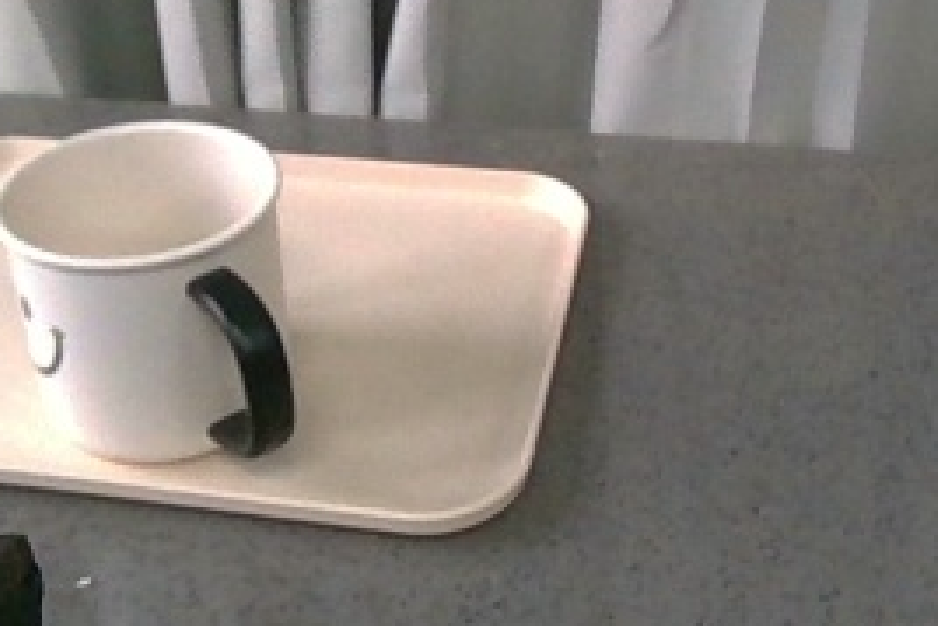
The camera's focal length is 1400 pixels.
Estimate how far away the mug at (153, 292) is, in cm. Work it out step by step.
Real size ~ 8.2 cm
Edge pixels: (20, 301), (282, 284)
Size in pixels = sqrt((282 - 20)**2 + (301 - 284)**2) = 263 px
Distance = focal length * real size / size in pixels = 1400 * 8.2 / 263 = 43.7 cm
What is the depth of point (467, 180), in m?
0.627
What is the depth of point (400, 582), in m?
0.426
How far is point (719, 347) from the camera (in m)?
0.530
